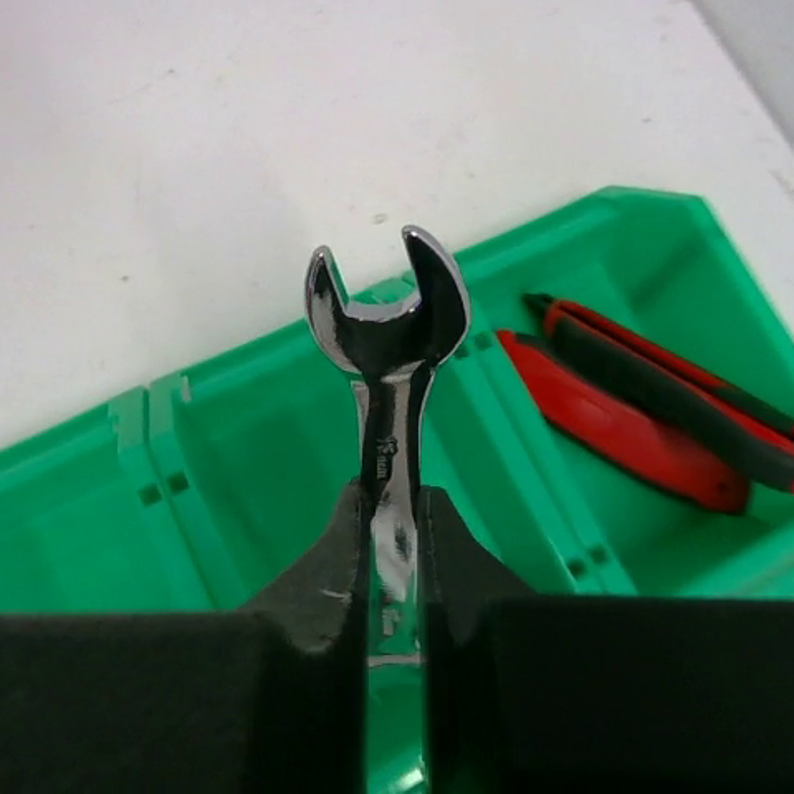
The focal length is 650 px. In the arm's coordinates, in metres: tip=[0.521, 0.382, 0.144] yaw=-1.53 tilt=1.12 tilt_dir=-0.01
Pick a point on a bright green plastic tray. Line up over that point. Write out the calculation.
Bright green plastic tray: at (172, 497)
Spot straight below the gripper: (394, 503)
Gap right in the picture: about -0.070 m
Gap up in the picture: about 0.012 m
Picture right, in the arm's axes = (cos(yaw), sin(yaw)) = (cos(-1.53), sin(-1.53)) = (0.041, -0.999)
Picture up, in the arm's axes = (-sin(yaw), cos(yaw)) = (0.999, 0.041)
Move = gap right * picture right + gap up * picture up = -0.070 * (0.041, -0.999) + 0.012 * (0.999, 0.041) = (0.009, 0.070) m
Target = tip + move = (0.521, 0.382) + (0.009, 0.070) = (0.530, 0.452) m
Distance to move = sqrt(0.009^2 + 0.070^2) = 0.071 m
Lined up before moving (within 0.02 m)? 0.071 >= 0.02, so no
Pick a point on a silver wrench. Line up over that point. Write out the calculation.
Silver wrench: at (389, 348)
Spot straight below the gripper: (394, 503)
Gap right in the picture: about -0.004 m
Gap up in the picture: about 0.022 m
Picture right, in the arm's axes = (cos(yaw), sin(yaw)) = (cos(-1.53), sin(-1.53)) = (0.041, -0.999)
Picture up, in the arm's axes = (-sin(yaw), cos(yaw)) = (0.999, 0.041)
Move = gap right * picture right + gap up * picture up = -0.004 * (0.041, -0.999) + 0.022 * (0.999, 0.041) = (0.022, 0.005) m
Target = tip + move = (0.521, 0.382) + (0.022, 0.005) = (0.543, 0.387) m
Distance to move = sqrt(0.022^2 + 0.005^2) = 0.023 m
Lined up before moving (within 0.02 m)? 0.023 >= 0.02, so no
